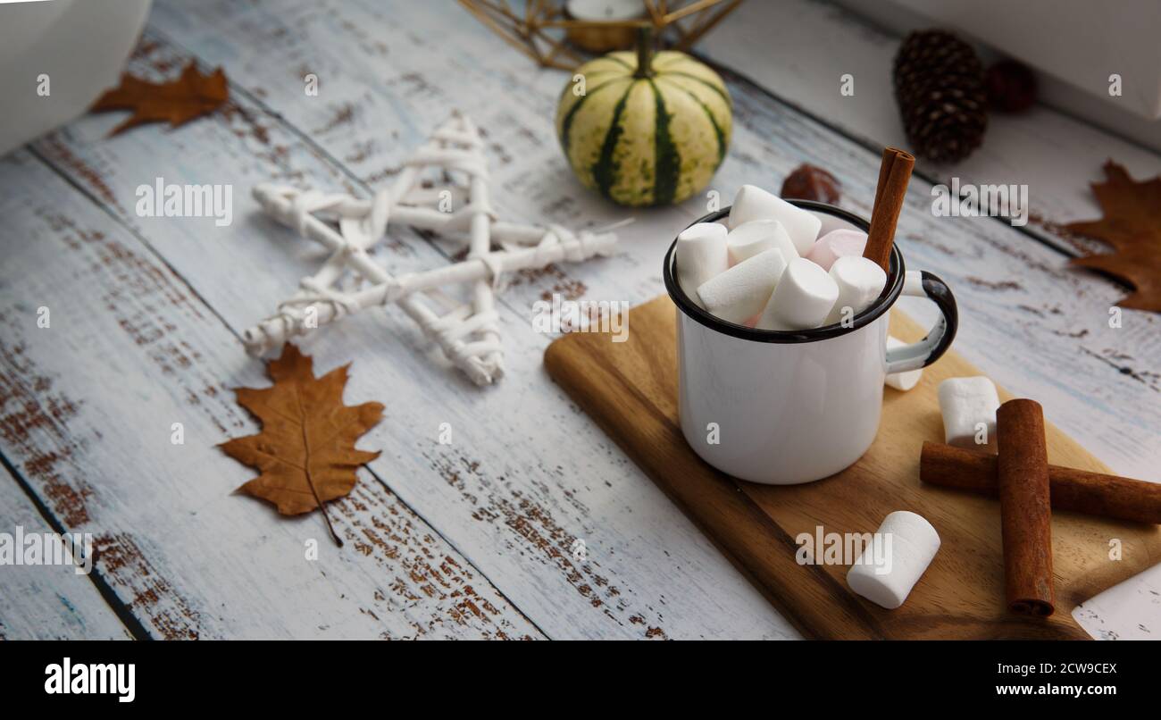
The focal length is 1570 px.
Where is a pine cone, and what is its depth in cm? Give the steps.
Pixel: (940, 96)
Opposite edges: (928, 30), (955, 162)
Size in pixels = √((955 − 928)² + (162 − 30)²) = 135 px
Actual size ≈ 6.6 cm
Depth = focal length × actual size / size in pixels = 1570 × 6.6 / 135 = 76.8 cm
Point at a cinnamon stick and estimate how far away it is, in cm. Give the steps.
Pixel: (1024, 506)
Opposite edges: (1017, 399), (1031, 614)
Size in pixels = √((1031 − 1017)² + (614 − 399)²) = 215 px
Actual size ≈ 8.0 cm
Depth = focal length × actual size / size in pixels = 1570 × 8.0 / 215 = 58.4 cm
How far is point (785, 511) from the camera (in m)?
0.610
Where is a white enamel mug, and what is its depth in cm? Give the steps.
Pixel: (794, 376)
Opposite edges: (683, 430), (955, 302)
Size in pixels = √((955 − 683)² + (430 − 302)²) = 301 px
Actual size ≈ 11.3 cm
Depth = focal length × actual size / size in pixels = 1570 × 11.3 / 301 = 58.9 cm
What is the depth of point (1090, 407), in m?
0.663
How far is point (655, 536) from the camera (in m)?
0.627
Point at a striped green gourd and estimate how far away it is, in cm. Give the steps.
Pixel: (645, 124)
Opposite edges: (556, 127), (730, 124)
Size in pixels = √((730 − 556)² + (127 − 124)²) = 174 px
Actual size ≈ 8.2 cm
Depth = focal length × actual size / size in pixels = 1570 × 8.2 / 174 = 74.0 cm
